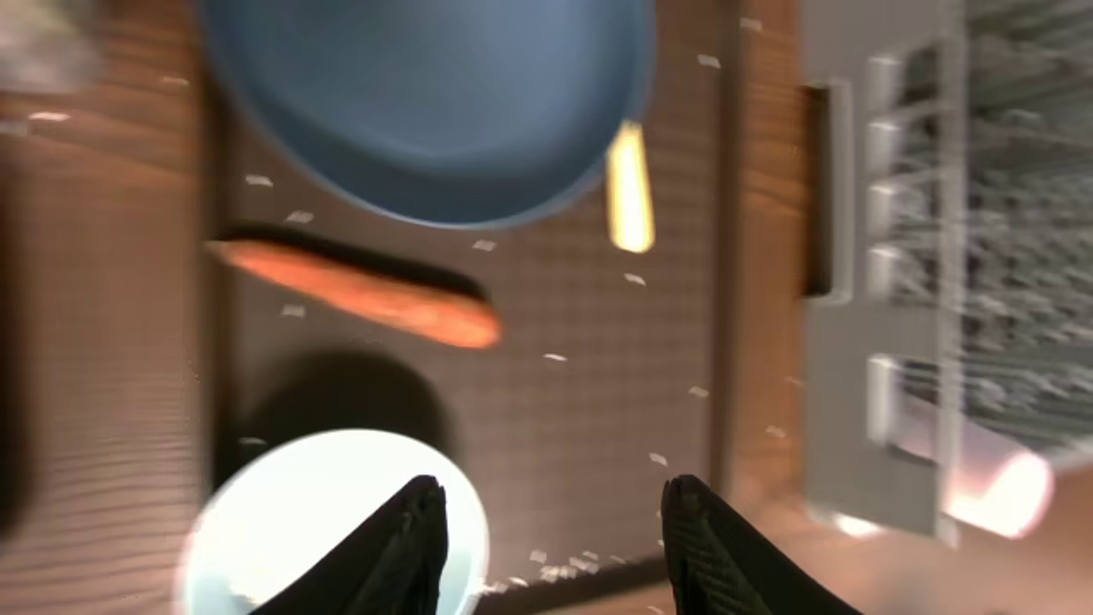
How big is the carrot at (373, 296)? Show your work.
Real size ≈ 13.4 cm
Edges: (212, 250), (499, 332)
Size in pixels = √((499 − 212)² + (332 − 250)²) = 298 px
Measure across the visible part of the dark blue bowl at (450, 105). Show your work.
Real size ≈ 17.6 cm
Edges: (248, 113), (639, 113)
Size in pixels = 639 − 248 = 391 px
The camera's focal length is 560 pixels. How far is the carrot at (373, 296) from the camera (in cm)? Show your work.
Depth = focal length × real size / size in pixels = 560 × 13.4 / 298 = 25.2 cm
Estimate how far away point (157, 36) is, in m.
0.238
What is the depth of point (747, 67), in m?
0.374
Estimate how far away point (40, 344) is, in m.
0.226
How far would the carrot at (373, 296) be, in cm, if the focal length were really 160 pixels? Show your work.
Depth = focal length × real size / size in pixels = 160 × 13.4 / 298 = 7.2 cm
